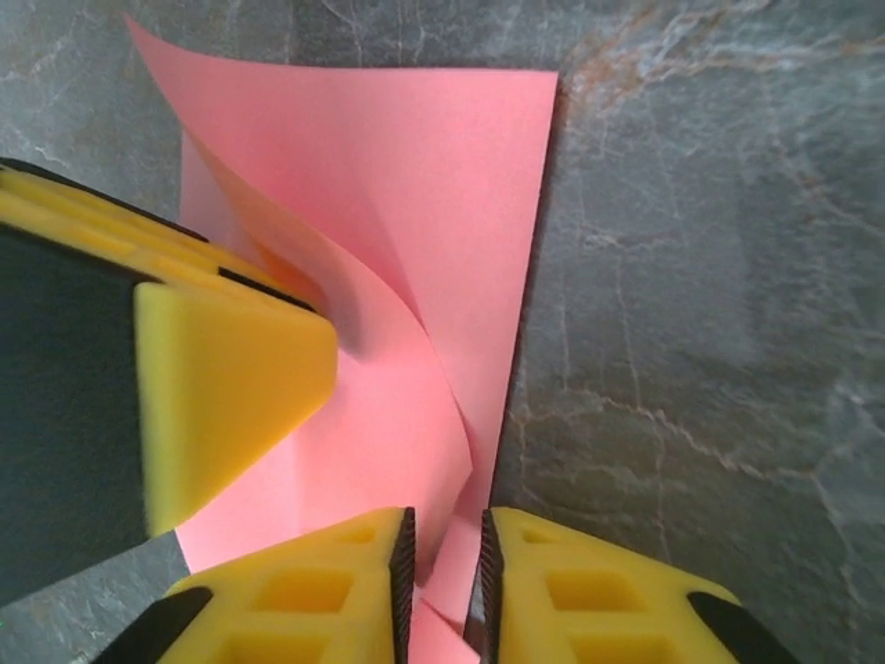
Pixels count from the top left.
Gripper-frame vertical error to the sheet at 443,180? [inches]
Up: 2.2 in.
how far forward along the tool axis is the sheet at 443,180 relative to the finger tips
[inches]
0.9 in.
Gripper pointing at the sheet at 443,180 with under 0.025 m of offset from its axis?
Nope.
